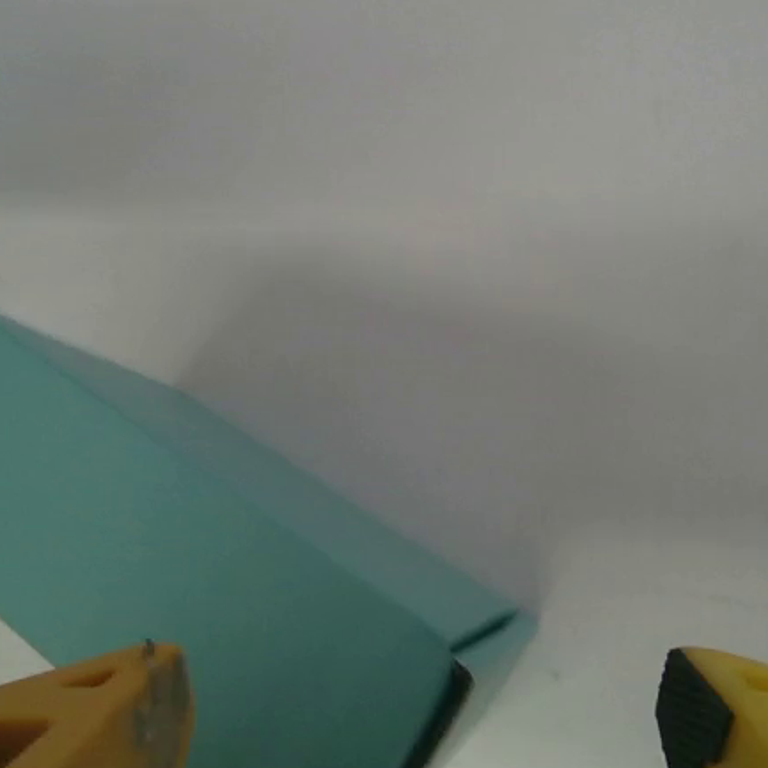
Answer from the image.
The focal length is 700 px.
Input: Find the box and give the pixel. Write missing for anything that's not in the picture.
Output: 116,515
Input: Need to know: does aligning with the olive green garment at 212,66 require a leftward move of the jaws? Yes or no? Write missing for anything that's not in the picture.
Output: missing
